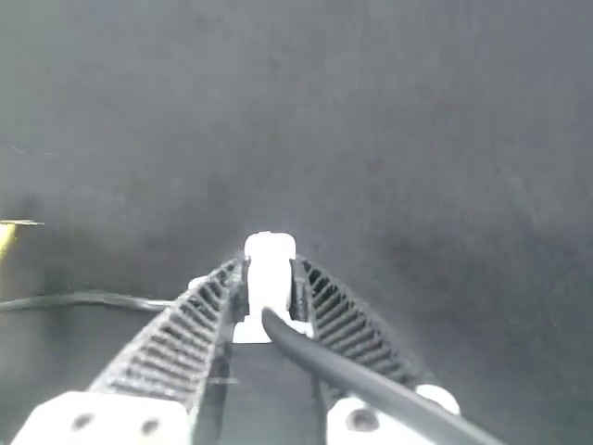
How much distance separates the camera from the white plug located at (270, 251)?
Somewhere near 5.1 inches.
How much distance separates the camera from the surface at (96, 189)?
Somewhere near 8.4 inches.
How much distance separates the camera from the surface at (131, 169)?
Somewhere near 8.3 inches.
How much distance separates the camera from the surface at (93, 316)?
Somewhere near 8.2 inches.
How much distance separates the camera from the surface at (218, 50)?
Somewhere near 8.3 inches.
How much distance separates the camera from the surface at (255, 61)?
Somewhere near 8.2 inches.
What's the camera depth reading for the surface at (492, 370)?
Around 7.3 inches.
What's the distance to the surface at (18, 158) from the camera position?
The surface at (18, 158) sits about 8.6 inches away.
